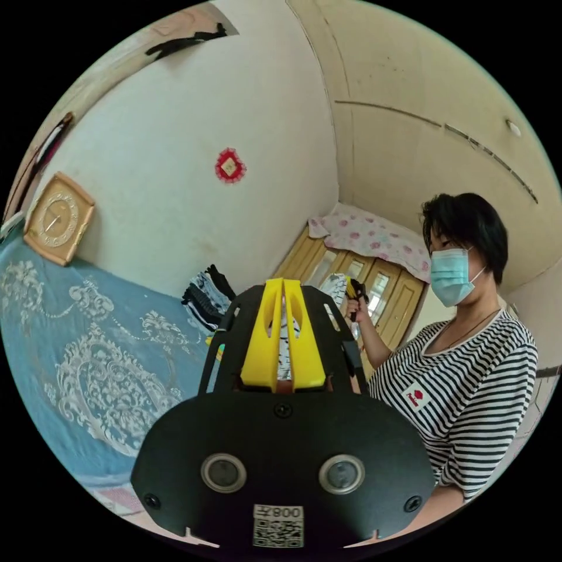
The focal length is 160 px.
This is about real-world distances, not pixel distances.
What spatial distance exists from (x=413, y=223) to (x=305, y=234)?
251.8cm

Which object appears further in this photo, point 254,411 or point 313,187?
point 313,187

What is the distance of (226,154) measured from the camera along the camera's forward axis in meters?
1.16

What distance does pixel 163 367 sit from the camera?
0.60m

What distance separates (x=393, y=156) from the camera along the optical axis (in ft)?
5.99

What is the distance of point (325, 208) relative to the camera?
11.001 ft

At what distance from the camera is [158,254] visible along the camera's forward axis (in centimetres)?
113.1

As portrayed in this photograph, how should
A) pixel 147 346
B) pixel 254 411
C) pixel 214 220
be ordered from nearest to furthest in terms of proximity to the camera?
pixel 254 411, pixel 147 346, pixel 214 220

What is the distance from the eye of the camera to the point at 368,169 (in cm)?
240.6

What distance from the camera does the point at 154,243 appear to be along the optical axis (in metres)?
1.06

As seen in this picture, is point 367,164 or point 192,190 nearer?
point 192,190

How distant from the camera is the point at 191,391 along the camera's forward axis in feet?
1.92

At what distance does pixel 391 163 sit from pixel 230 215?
277.6 centimetres

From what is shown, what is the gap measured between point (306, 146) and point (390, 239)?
6.408ft

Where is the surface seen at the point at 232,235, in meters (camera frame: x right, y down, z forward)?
(-0.573, -0.564, 1.739)

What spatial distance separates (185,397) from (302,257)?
2584 mm

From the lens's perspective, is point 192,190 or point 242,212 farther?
point 242,212

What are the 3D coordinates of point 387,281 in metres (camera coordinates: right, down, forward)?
(1.641, -0.067, 2.308)

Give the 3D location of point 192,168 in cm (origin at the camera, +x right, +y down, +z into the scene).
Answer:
(-73.8, -94.9, 101.0)

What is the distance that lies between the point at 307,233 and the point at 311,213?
438 mm

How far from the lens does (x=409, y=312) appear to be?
6.781 ft

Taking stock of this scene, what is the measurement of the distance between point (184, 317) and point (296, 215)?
2.24m

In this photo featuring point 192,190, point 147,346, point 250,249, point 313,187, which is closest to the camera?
point 147,346
